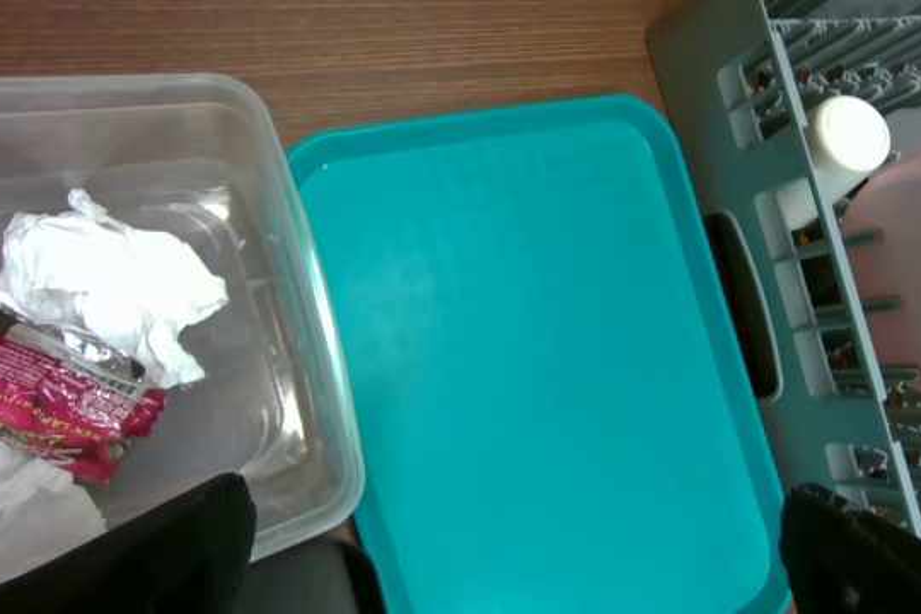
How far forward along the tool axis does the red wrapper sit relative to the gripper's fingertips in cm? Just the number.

11.6

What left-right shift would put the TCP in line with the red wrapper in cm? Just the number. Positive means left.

19.4

